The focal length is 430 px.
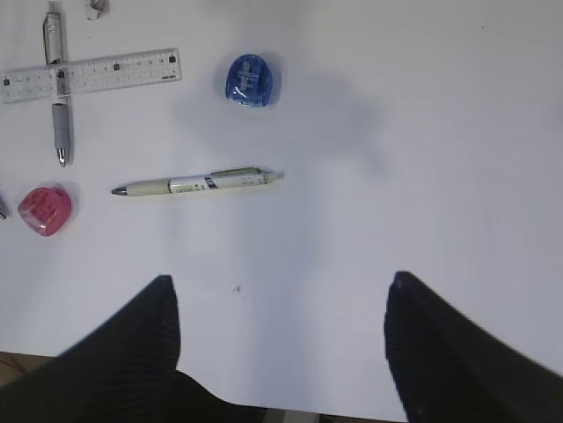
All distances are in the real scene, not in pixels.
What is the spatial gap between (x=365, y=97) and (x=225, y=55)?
127mm

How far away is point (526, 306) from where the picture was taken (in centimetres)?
33.8

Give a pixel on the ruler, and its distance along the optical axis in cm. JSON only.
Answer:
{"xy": [92, 74], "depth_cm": 39.1}

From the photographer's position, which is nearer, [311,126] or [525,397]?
[525,397]

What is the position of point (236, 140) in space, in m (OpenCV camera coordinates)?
(-0.041, -0.047, 0.374)

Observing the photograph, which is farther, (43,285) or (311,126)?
(43,285)

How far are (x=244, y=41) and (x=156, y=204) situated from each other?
0.531ft

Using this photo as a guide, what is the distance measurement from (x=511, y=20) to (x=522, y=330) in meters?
0.24

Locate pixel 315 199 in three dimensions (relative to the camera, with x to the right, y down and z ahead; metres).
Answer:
(0.027, 0.004, 0.363)

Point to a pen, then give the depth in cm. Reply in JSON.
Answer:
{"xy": [198, 184], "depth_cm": 36.7}

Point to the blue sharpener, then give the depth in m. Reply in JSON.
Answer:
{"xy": [248, 79], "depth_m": 0.354}

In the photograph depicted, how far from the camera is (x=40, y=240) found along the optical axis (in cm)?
39.8

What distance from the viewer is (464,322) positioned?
0.296 ft

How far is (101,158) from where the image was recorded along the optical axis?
0.39m

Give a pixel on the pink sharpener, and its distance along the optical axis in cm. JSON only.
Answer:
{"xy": [44, 209], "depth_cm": 37.8}

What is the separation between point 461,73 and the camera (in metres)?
0.35

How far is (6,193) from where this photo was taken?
1.321 ft

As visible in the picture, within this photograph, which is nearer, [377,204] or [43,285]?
[377,204]

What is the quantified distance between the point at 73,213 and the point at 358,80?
0.28 meters

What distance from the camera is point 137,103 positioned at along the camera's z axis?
38.7 centimetres

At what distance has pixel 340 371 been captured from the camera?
35.8cm
